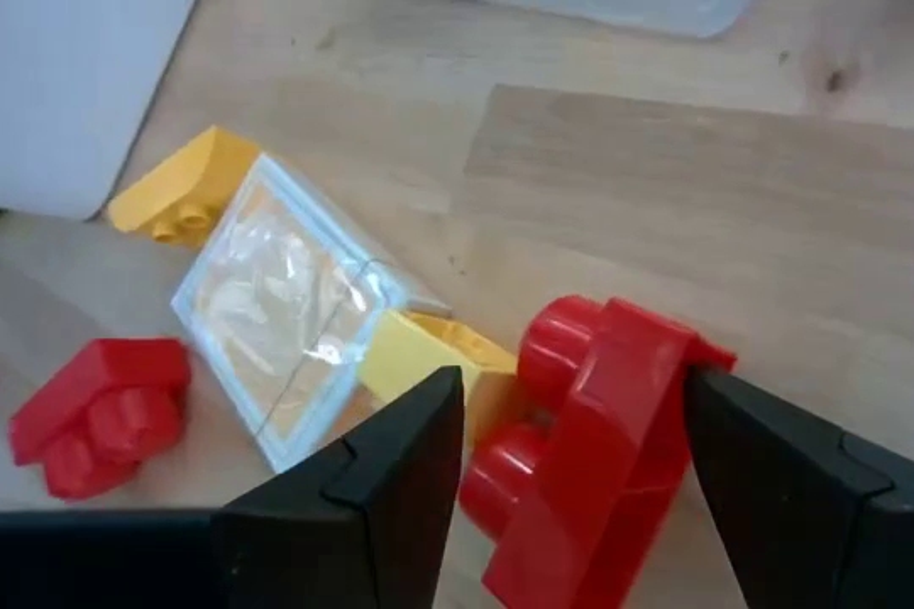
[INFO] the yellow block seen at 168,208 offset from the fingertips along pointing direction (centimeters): 9.0
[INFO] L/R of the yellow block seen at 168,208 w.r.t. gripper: left
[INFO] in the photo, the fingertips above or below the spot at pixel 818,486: above
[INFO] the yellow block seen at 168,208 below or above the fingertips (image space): above
